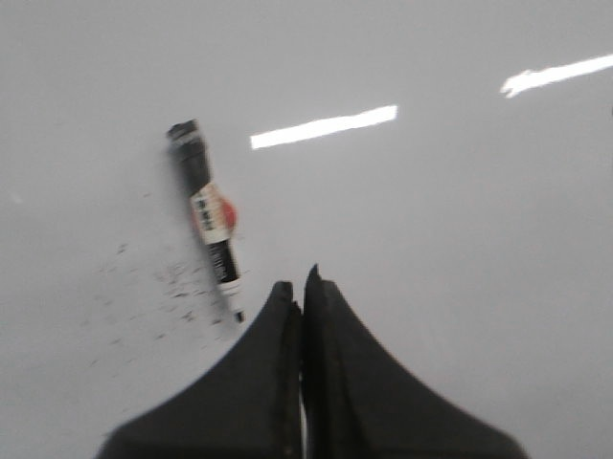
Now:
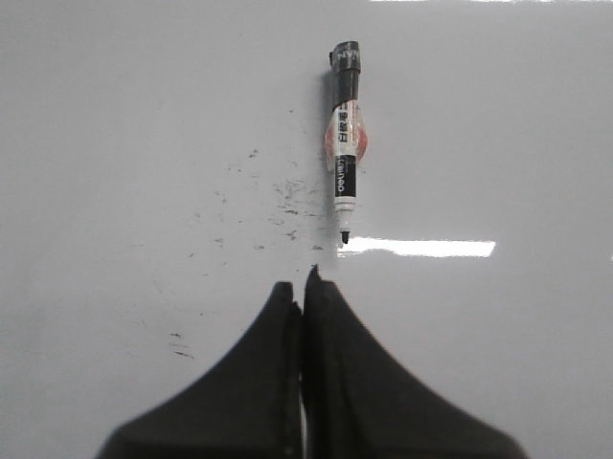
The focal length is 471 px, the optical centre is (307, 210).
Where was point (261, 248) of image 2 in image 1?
[161, 336]
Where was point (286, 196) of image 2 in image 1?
[171, 282]
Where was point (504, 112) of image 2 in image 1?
[361, 144]
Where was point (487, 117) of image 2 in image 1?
[345, 152]
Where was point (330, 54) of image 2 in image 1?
[170, 132]
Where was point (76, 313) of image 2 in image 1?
out of view
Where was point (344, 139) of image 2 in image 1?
[210, 227]
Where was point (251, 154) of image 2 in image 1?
[119, 249]
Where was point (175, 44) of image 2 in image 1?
out of view
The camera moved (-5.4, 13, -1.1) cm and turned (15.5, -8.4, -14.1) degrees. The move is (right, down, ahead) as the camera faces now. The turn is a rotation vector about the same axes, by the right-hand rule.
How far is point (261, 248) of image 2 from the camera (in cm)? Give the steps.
Match in image 1: (161, 336)
Lens distortion: small
With the camera's turn undone = (161, 336) rotated by (-15.5, 8.4, 14.1) degrees = (179, 441)
Disparity in y = 441 - 248 = 193 px
Pixels from centre = 441 - 210 = 231 px
Depth = (focal length × move down - pixels from centre × move ahead) / disparity = (471 × 13 - 231 × (-1.1)) / 193 = (6123 - (-254.1)) / 193 = 6377.1 / 193 = 33.0 cm
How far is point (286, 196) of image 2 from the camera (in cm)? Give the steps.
Match in image 1: (171, 282)
Lens distortion: small
With the camera's turn undone = (171, 282) rotated by (-15.5, 8.4, 14.1) degrees = (206, 386)
Disparity in y = 386 - 196 = 190 px
Pixels from centre = 386 - 210 = 176 px
Depth = (focal length × move down - pixels from centre × move ahead) / disparity = (471 × 13 - 176 × (-1.1)) / 190 = (6123 - (-193.6)) / 190 = 6316.6 / 190 = 33.2 cm
